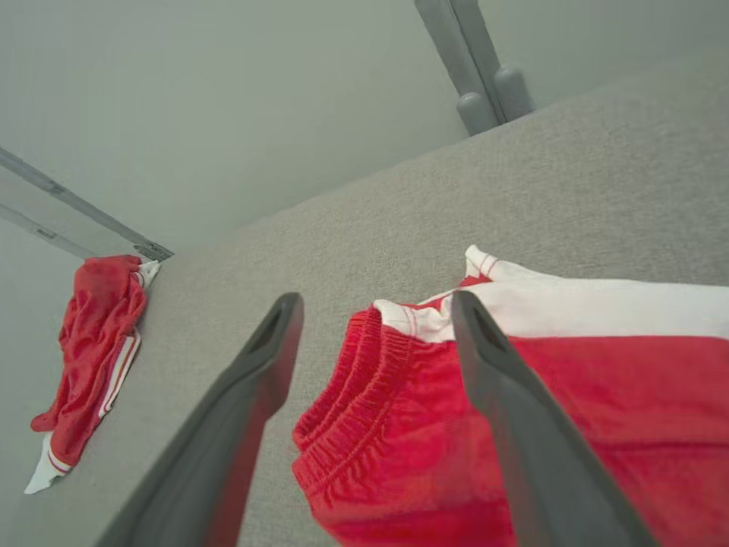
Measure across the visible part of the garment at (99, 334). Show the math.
True size ≈ 27.8 cm
Edges: (58, 475), (123, 255)
Size in the image = √((123 - 58)² + (475 - 255)²) = 229 px
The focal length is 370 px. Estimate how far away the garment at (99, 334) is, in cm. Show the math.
Depth = focal length × true size / size in the image = 370 × 27.8 / 229 = 44.9 cm
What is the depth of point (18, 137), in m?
0.778
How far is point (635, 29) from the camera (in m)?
0.452
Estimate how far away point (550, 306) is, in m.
0.158
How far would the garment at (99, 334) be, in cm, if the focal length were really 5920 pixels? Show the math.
Depth = focal length × true size / size in the image = 5920 × 27.8 / 229 = 718.7 cm
